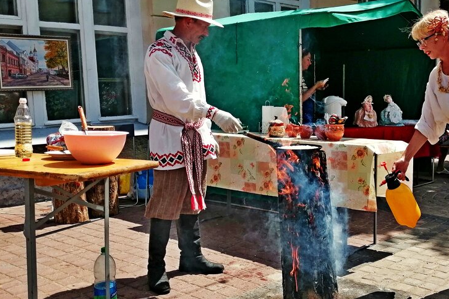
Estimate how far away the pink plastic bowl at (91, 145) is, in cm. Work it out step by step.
Endpoints: (64, 138), (126, 138)
Physical size ≈ 34.3 cm
Size in pixels = 126 - 64 = 62 px
Focal length ≈ 540 px
Distance from the camera = focal length * physical size / size in pixels = 540 * 34.3 / 62 = 298.7 cm
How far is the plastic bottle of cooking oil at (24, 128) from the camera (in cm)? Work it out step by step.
Endpoints: (22, 97), (24, 158)
Physical size ≈ 37.2 cm
Size in pixels = sqrt((24 - 22)^2 + (158 - 97)^2) = 61 px
Distance from the camera = focal length * physical size / size in pixels = 540 * 37.2 / 61 = 329.3 cm
